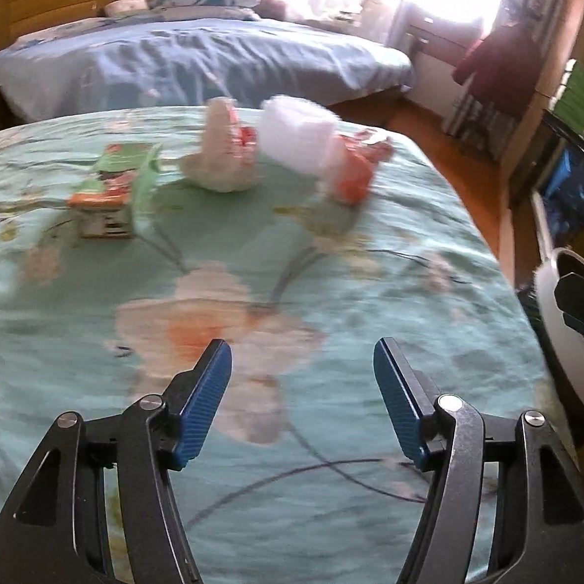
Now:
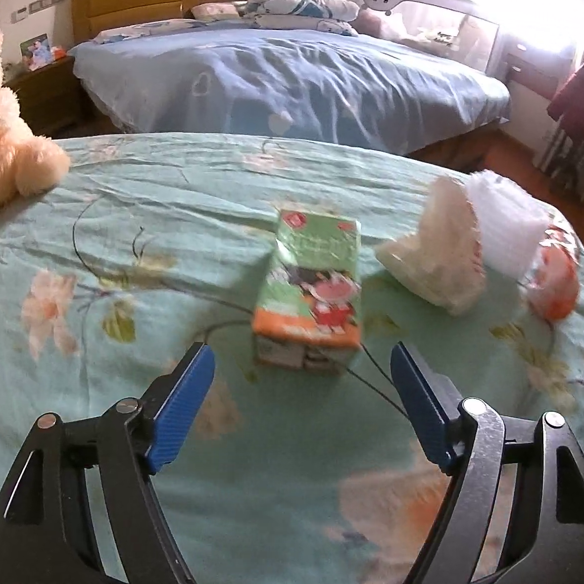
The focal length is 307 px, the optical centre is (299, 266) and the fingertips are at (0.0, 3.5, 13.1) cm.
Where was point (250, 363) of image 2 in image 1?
[76, 238]
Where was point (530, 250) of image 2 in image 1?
[321, 148]
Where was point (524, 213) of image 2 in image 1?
[307, 118]
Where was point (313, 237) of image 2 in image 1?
[122, 155]
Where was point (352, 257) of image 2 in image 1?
[143, 162]
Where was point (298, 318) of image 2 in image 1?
[95, 194]
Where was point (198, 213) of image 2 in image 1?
[67, 163]
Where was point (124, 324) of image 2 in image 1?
[10, 232]
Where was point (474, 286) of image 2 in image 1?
[232, 166]
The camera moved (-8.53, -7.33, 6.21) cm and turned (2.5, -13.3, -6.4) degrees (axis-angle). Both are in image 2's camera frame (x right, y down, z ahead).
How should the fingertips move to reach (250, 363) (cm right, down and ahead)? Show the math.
In image 1: (76, 238)
Lens distortion: too large to triangulate
Depth by eye ≈ 14.2 cm
Right of the camera ≈ -2.4 cm
Down from the camera ≈ 4.7 cm
From the fingertips = (right, down, depth) - fingertips = (-2.4, 4.7, 14.2) - (0.0, 3.5, 13.1) = (-2.4, 1.2, 1.1) cm
Between the fingers? maybe
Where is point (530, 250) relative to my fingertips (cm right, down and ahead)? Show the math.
In image 1: (321, 148)
Lens distortion: too large to triangulate
Depth by eye ≈ 17.5 cm
Right of the camera ≈ 16.6 cm
Down from the camera ≈ -1.2 cm
From the fingertips = (right, down, depth) - fingertips = (16.6, -1.2, 17.5) - (0.0, 3.5, 13.1) = (16.6, -4.7, 4.4) cm
Between the fingers? no
